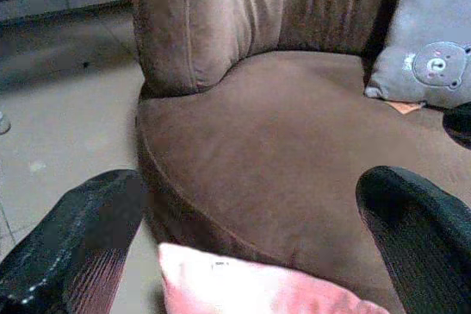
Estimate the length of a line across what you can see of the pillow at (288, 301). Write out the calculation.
Physical size ~ 24.4 cm
Edges: (165, 301), (362, 301)
Apparent size = 362 - 165 = 197 px
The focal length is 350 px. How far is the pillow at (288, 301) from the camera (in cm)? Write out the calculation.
Depth = focal length * physical size / apparent size = 350 * 24.4 / 197 = 43.4 cm
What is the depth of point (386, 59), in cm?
63.0
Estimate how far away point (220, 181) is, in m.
0.493
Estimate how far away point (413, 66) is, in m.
0.601
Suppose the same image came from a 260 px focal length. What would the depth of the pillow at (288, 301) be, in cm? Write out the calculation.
Depth = focal length * physical size / apparent size = 260 * 24.4 / 197 = 32.2 cm
